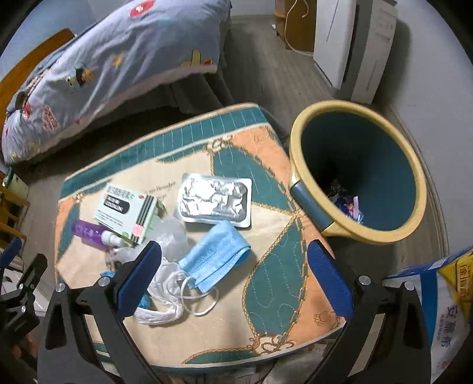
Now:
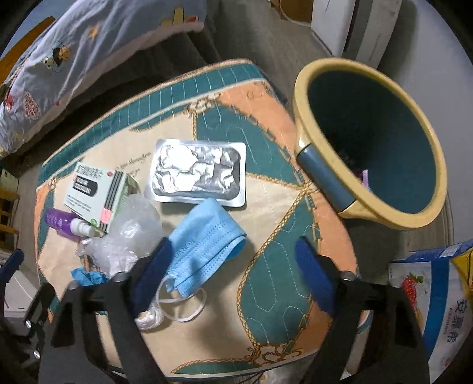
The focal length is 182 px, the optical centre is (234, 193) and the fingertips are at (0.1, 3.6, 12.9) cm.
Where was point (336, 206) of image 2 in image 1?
[319, 227]
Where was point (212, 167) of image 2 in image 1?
[227, 197]
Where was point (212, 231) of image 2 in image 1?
[226, 243]
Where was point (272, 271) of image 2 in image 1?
[270, 276]
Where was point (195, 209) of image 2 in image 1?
[214, 228]
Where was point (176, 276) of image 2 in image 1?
[196, 277]
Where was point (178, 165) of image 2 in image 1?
[201, 195]
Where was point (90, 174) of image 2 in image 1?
[121, 195]
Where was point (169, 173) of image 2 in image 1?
[194, 200]
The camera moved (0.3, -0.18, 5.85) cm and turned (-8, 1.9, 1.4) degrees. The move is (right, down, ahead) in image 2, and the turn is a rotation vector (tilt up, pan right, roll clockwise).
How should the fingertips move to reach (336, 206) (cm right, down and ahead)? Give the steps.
Same point in image 1: (319, 227)
Lens distortion: too large to triangulate
Depth ≈ 14.4 cm
Right of the camera ≈ 9.1 cm
Down from the camera ≈ 1.2 cm
Offset = (right, down, depth) - fingertips = (9.1, 1.2, 14.4) - (0.1, 3.6, 12.9) = (9.0, -2.4, 1.5) cm
Between the fingers? no
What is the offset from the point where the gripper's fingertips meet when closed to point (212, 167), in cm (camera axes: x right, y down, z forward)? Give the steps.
Same point in image 1: (227, 197)
Lens distortion: small
With the camera's turn undone = (227, 197) rotated by (8, -1.9, -1.4) degrees = (221, 172)
Parallax in x = 221 - 212 = 9 px, too small to triangulate
Depth ≈ 17.0 cm
Right of the camera = (x - centre x) × depth / focal length = (212 - 234) × 17.0 / 182 = -2.1 cm
Down from the camera = (y - centre y) × depth / focal length = (167 - 193) × 17.0 / 182 = -2.4 cm
Offset = (right, down, depth) - fingertips = (-2.1, -2.4, 17.0) - (0.1, 3.6, 12.9) = (-2.2, -6.0, 4.1) cm
Between the fingers? no
